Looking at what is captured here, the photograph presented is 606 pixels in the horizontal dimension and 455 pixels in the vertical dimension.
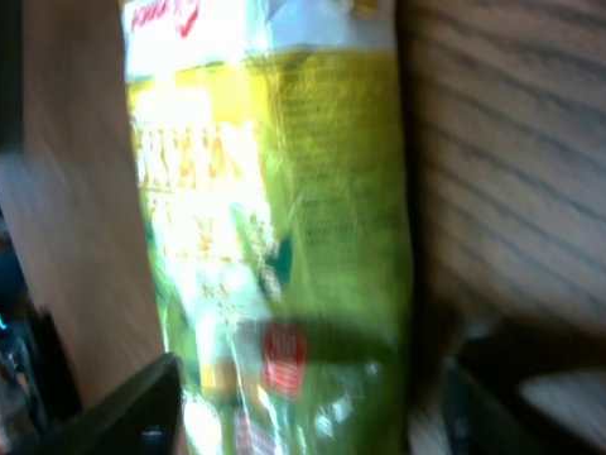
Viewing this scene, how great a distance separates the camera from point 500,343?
0.281 ft

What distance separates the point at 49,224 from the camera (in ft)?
1.184

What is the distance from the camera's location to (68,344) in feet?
1.241

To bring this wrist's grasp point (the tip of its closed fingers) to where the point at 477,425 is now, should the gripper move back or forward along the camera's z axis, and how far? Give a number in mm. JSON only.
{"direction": "back", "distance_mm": 20}

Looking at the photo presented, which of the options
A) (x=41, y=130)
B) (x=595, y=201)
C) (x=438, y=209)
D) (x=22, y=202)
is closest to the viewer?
(x=595, y=201)

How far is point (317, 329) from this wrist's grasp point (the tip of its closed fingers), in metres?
0.020

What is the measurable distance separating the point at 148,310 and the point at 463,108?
0.643 feet

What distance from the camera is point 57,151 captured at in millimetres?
307

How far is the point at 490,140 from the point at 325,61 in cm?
3.8

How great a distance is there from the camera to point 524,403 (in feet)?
0.275

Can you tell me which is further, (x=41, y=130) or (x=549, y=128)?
(x=41, y=130)

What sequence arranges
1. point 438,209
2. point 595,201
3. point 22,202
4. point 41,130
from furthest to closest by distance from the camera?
point 22,202
point 41,130
point 438,209
point 595,201

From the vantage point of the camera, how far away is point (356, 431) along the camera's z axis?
0.087 m

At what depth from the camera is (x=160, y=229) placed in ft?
0.310

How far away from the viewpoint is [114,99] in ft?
0.709

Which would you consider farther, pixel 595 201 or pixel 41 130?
pixel 41 130

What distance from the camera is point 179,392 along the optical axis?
0.306ft

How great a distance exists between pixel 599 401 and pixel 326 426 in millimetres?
52

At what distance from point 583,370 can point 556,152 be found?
0.041 m

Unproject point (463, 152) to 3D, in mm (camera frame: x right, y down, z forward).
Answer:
(34, -16, 86)

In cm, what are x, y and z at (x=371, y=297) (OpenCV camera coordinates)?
(1.4, 1.4, 8.0)

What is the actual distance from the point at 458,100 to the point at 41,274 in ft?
1.493

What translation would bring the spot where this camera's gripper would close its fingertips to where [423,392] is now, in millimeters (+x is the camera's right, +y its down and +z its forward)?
(28, 7, 7)

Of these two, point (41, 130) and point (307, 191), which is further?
point (41, 130)

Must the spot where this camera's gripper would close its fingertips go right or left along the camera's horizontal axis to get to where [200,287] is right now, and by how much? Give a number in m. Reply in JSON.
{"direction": "left", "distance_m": 0.025}

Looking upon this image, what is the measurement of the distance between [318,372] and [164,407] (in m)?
0.032

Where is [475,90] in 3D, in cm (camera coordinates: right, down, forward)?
(3.5, -2.8, 8.2)
